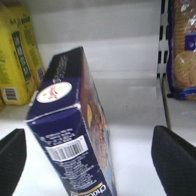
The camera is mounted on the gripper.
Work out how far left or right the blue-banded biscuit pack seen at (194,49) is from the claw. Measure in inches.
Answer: right by 6.4 inches
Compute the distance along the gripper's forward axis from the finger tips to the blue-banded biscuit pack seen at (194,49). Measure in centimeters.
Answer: 20.7 centimeters
